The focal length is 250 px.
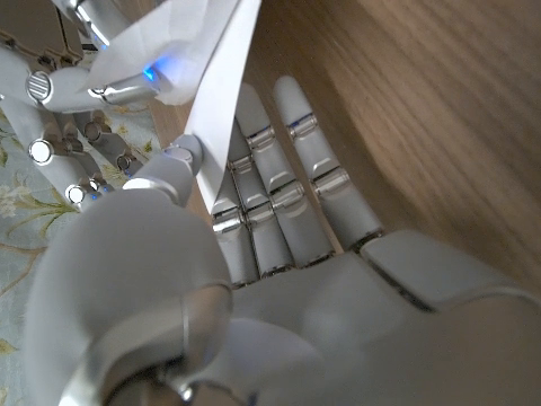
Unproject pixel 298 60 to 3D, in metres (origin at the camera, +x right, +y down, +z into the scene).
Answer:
(0.020, -0.102, 0.201)

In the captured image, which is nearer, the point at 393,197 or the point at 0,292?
the point at 393,197

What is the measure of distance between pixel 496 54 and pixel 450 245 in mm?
80

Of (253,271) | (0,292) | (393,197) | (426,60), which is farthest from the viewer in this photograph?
(0,292)

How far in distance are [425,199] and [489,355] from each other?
0.106 metres

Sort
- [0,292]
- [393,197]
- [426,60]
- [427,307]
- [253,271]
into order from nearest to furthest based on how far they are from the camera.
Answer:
[427,307], [253,271], [426,60], [393,197], [0,292]

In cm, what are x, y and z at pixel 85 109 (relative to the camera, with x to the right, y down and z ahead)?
(-9.8, -4.5, 12.4)

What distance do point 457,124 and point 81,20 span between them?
18.1 centimetres

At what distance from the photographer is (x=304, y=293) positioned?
0.065 meters

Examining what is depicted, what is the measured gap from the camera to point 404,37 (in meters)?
0.140

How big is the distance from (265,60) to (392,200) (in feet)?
0.521

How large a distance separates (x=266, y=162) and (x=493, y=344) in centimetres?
9.3

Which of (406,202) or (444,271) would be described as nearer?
(444,271)

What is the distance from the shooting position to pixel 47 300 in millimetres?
40

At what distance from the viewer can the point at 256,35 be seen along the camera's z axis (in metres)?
0.237

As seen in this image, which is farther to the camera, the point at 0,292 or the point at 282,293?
the point at 0,292

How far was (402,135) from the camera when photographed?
0.486 ft

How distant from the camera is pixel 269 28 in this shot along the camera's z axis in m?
0.220

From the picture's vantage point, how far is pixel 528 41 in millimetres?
107

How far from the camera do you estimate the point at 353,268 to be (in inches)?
2.78

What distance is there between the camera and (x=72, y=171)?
15.0 centimetres

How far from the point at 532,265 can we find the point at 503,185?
32 mm

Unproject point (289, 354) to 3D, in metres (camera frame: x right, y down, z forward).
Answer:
(0.004, 0.029, 0.052)
